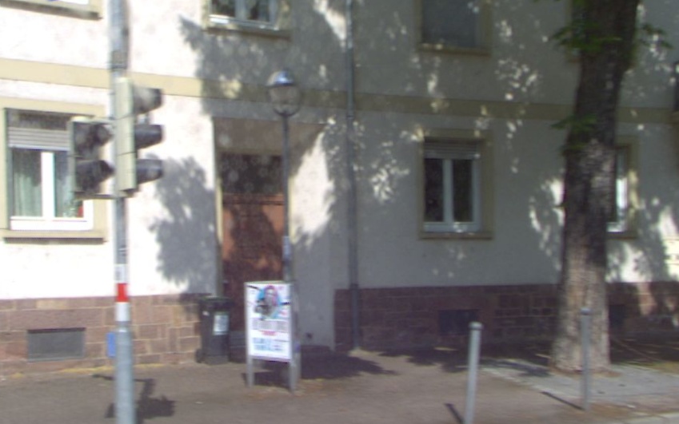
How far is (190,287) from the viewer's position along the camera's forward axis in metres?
11.3

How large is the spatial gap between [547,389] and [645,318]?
654cm

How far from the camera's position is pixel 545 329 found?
14.3m

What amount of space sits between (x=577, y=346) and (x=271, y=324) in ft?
13.0

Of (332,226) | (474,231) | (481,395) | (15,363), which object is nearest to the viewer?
(481,395)

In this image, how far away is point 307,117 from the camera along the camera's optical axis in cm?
1253

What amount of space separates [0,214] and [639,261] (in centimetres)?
1119

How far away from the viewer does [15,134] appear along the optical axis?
1015 cm

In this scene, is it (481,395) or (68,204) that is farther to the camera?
(68,204)

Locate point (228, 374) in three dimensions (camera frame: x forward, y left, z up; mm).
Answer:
(10108, 1464, -2048)

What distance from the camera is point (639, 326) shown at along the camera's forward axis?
15031 millimetres

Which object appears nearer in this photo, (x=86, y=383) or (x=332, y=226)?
(x=86, y=383)

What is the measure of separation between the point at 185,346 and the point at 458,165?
6.22 metres

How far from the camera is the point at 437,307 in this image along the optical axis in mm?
13426

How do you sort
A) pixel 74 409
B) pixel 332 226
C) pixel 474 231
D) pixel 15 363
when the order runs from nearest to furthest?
pixel 74 409 < pixel 15 363 < pixel 332 226 < pixel 474 231

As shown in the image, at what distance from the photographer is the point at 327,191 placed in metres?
12.7

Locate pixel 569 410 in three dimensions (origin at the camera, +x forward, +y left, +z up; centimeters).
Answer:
(829, -232, -196)

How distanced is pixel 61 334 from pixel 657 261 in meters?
10.8

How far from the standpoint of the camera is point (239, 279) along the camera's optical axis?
12.6 metres

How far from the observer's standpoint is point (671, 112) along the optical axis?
1561cm

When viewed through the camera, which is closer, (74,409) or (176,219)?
(74,409)

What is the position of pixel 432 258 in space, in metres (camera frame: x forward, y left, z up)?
(13.50, -1.52, -0.77)

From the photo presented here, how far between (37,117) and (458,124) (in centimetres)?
702
